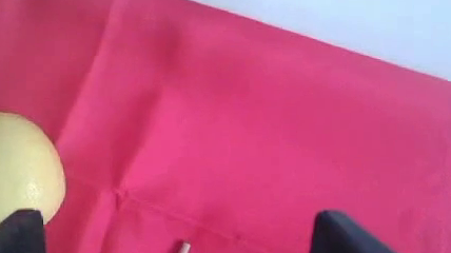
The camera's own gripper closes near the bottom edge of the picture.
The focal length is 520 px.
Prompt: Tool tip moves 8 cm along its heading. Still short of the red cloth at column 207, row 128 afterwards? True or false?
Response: true

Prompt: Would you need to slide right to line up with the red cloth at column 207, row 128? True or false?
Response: true

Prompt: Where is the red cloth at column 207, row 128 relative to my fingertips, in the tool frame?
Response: right 2.0 cm, down 5.5 cm, forward 19.7 cm

